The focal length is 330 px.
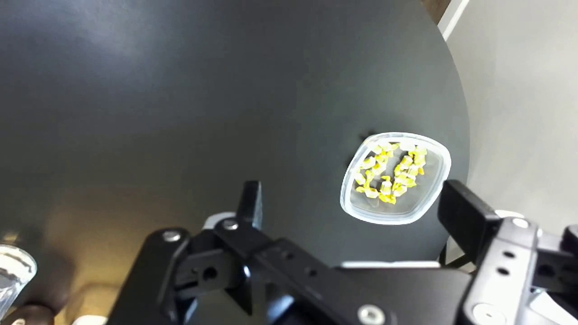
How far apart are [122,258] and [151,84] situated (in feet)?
1.137

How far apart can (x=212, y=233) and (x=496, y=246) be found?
88 mm

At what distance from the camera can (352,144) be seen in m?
0.580

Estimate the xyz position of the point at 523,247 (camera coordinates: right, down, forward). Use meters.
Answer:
(0.068, 0.024, 0.097)

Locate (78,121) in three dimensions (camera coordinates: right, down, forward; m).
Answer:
(-0.318, -0.063, 0.496)

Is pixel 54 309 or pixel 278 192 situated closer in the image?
pixel 278 192

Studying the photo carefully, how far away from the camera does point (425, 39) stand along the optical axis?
0.508 metres

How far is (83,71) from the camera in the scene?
1.523 feet

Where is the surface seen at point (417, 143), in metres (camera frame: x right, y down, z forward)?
(0.206, -0.032, 0.541)

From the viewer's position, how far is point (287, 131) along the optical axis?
21.71 inches

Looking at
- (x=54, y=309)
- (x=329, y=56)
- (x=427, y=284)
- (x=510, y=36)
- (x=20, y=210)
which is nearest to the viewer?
(x=427, y=284)

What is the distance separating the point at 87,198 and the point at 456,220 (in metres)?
0.584

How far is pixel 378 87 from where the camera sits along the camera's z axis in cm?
53.6

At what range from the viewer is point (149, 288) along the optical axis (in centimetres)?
8.5

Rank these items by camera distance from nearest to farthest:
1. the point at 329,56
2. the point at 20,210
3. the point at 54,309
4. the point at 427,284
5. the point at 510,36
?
the point at 427,284 → the point at 329,56 → the point at 20,210 → the point at 54,309 → the point at 510,36

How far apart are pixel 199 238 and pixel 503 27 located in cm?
108.8

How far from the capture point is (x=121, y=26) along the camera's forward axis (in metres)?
0.445

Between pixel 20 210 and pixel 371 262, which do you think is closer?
pixel 20 210

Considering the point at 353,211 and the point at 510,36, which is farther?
the point at 510,36

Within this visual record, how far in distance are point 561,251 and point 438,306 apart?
0.062 m

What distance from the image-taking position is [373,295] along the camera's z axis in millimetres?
75

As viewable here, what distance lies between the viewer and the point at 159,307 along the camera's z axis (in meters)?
0.079

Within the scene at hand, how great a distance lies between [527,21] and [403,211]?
61.9 centimetres
